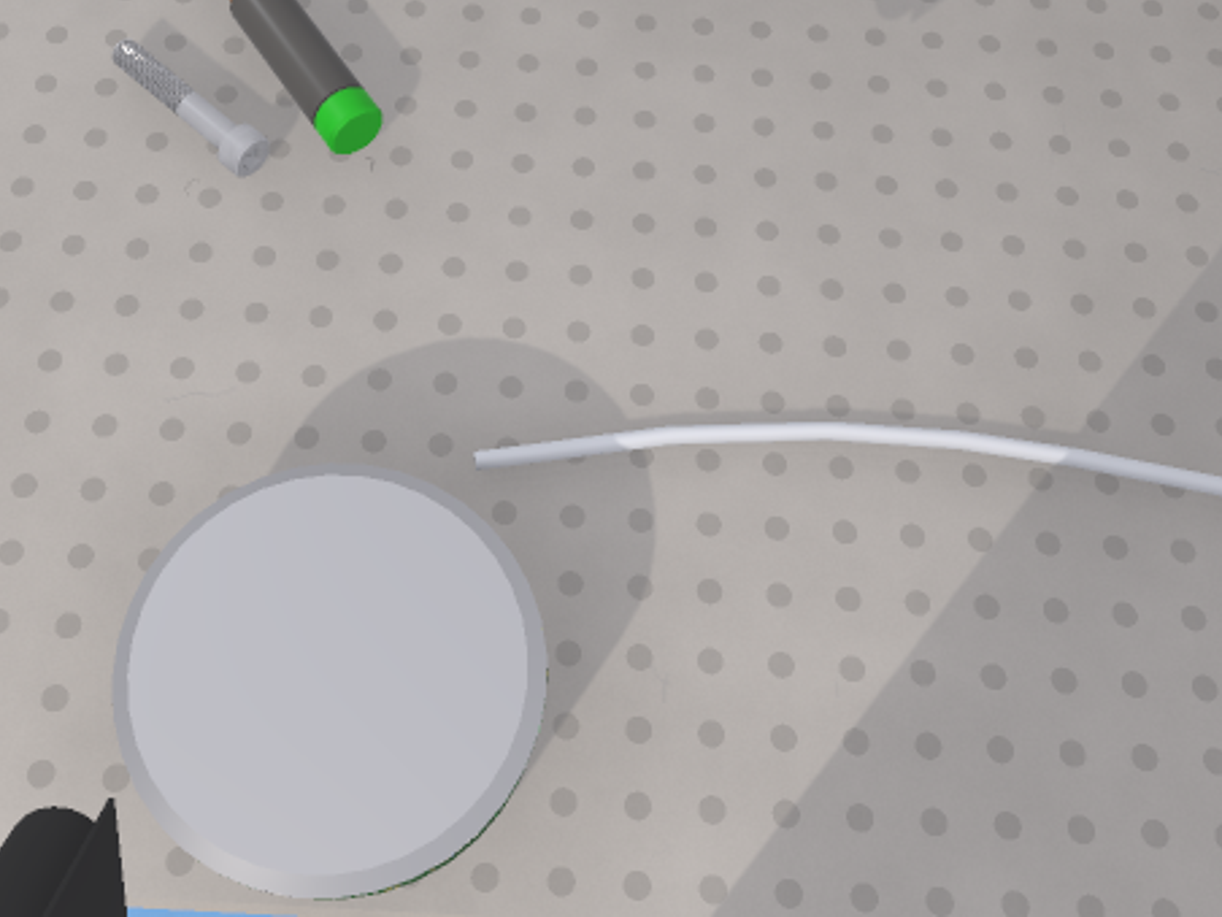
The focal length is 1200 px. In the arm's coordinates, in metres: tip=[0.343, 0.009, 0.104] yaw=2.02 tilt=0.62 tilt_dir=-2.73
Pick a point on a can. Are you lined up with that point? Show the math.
Can: pixel (331, 683)
Spot straight below the gripper: (563, 873)
Gap right in the image ≈ -0.046 m
Gap up in the image ≈ 0.034 m
Image right, in the arm's axes = (cos(yaw), sin(yaw)) = (cos(2.02), sin(2.02)) = (-0.434, 0.901)
Image up, in the arm's axes = (-sin(yaw), cos(yaw)) = (-0.901, -0.434)
Move = gap right × image right + gap up × image up = -0.046 × (-0.434, 0.901) + 0.034 × (-0.901, -0.434) = (-0.011, -0.056) m
New position = tip + move = (0.343, 0.009) + (-0.011, -0.056) = (0.332, -0.047) m
Distance to move = √((-0.011)² + (-0.056)²) = 0.057 m
Lined up (within 0.02 m)? 0.057 ≥ 0.02, so no
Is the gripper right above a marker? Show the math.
Marker: pixel (296, 52)
Spot straight below the gripper: (563, 873)
Gap right in the image ≈ -0.063 m
Gap up in the image ≈ 0.197 m
Image right, in the arm's axes = (cos(yaw), sin(yaw)) = (cos(2.02), sin(2.02)) = (-0.434, 0.901)
Image up, in the arm's axes = (-sin(yaw), cos(yaw)) = (-0.901, -0.434)
Move = gap right × image right + gap up × image up = -0.063 × (-0.434, 0.901) + 0.197 × (-0.901, -0.434) = (-0.150, -0.142) m
New position = tip + move = (0.343, 0.009) + (-0.150, -0.142) = (0.193, -0.133) m
Distance to move = √((-0.150)² + (-0.142)²) = 0.207 m
Lined up (within 0.02 m)? 0.207 ≥ 0.02, so no
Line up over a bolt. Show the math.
Bolt: pixel (196, 109)
Spot straight below the gripper: (563, 873)
Gap right in the image ≈ -0.089 m
Gap up in the image ≈ 0.184 m
Image right, in the arm's axes = (cos(yaw), sin(yaw)) = (cos(2.02), sin(2.02)) = (-0.434, 0.901)
Image up, in the arm's axes = (-sin(yaw), cos(yaw)) = (-0.901, -0.434)
Move = gap right × image right + gap up × image up = -0.089 × (-0.434, 0.901) + 0.184 × (-0.901, -0.434) = (-0.127, -0.160) m
New position = tip + move = (0.343, 0.009) + (-0.127, -0.160) = (0.216, -0.151) m
Distance to move = √((-0.127)² + (-0.160)²) = 0.204 m
Lined up before moving (within 0.02 m)? 0.204 ≥ 0.02, so no
